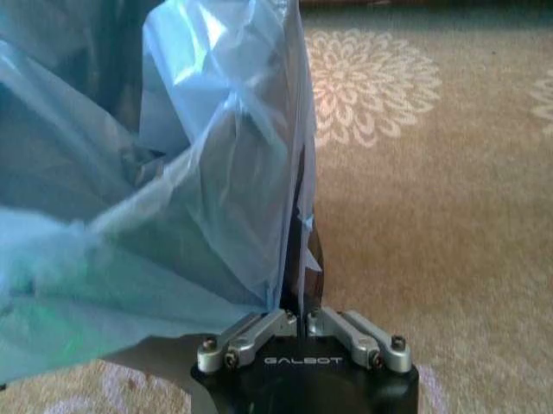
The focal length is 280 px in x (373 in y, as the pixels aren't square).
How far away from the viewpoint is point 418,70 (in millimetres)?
649

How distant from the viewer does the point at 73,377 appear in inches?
13.17

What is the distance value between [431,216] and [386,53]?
1.423 ft

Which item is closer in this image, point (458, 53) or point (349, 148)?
point (349, 148)

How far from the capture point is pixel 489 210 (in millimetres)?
403

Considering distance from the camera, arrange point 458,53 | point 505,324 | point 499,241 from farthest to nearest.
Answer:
point 458,53
point 499,241
point 505,324

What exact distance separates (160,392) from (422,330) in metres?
0.30

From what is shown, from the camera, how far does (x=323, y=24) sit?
866mm

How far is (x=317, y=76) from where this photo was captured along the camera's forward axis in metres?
0.69

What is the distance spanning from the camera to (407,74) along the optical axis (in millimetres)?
643

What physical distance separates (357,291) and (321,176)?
7.07 inches

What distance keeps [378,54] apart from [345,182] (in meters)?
0.39

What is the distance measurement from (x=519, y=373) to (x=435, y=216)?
0.17 meters

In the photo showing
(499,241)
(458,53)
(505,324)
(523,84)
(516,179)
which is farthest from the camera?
(458,53)

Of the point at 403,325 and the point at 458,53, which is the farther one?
the point at 458,53

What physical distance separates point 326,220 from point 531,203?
0.29m

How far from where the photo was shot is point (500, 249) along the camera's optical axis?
367 millimetres

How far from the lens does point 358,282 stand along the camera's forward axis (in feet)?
1.20

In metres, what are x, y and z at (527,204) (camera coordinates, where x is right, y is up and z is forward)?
(0.357, 0.008, 0.401)

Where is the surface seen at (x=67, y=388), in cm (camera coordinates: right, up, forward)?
(-24.9, -15.6, 32.8)

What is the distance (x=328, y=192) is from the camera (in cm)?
46.3

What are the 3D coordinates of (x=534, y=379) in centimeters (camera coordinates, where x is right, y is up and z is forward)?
(25.7, -12.7, 28.2)

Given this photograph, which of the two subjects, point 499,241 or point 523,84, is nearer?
point 499,241
